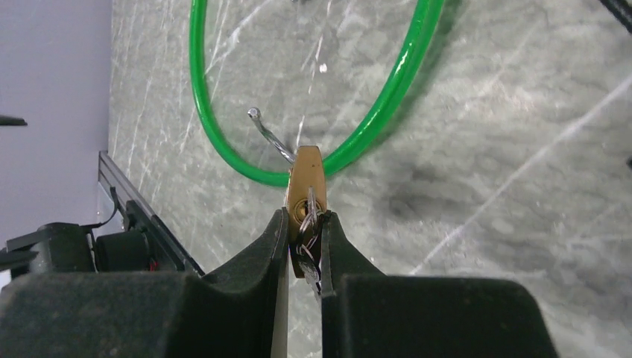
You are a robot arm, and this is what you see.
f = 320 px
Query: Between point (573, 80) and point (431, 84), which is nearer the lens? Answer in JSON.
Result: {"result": "point (573, 80)"}
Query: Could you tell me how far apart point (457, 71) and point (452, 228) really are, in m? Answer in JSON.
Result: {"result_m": 0.083}
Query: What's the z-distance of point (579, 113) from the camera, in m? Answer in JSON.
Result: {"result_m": 0.135}
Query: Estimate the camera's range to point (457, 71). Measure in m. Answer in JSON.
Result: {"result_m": 0.167}
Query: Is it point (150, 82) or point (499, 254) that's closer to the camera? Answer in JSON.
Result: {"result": "point (499, 254)"}
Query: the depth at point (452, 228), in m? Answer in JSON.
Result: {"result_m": 0.175}
